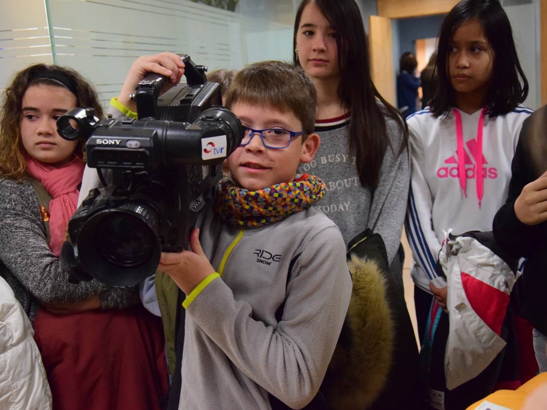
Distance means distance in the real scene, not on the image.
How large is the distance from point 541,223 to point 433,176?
47 cm

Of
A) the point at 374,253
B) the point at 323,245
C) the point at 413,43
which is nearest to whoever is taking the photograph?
the point at 323,245

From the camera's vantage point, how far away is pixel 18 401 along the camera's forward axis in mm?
1163

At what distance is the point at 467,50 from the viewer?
5.03 ft

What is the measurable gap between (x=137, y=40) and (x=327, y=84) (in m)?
1.11

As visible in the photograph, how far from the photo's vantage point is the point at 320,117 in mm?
1551

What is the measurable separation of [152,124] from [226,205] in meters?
0.29

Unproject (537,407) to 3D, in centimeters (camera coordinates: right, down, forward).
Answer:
(15, 12, 30)

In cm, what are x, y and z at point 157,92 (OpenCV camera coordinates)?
(-20, -19, 90)

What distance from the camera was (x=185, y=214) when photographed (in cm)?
83

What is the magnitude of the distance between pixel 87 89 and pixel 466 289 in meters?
1.18

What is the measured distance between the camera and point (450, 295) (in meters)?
1.35

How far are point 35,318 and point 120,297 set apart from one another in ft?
0.70

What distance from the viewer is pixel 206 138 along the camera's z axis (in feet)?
2.44

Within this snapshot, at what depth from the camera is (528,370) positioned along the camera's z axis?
1.48 m

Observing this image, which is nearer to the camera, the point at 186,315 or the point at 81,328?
the point at 186,315

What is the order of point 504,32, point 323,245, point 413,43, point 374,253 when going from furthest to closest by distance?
point 413,43
point 504,32
point 374,253
point 323,245

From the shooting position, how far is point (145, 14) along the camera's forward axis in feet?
7.69

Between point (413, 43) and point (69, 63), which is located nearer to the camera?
point (69, 63)

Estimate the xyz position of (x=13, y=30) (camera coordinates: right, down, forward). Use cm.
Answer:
(-106, -71, 215)

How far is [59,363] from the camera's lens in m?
1.31

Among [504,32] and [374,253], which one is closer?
[374,253]

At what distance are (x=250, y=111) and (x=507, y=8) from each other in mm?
2095
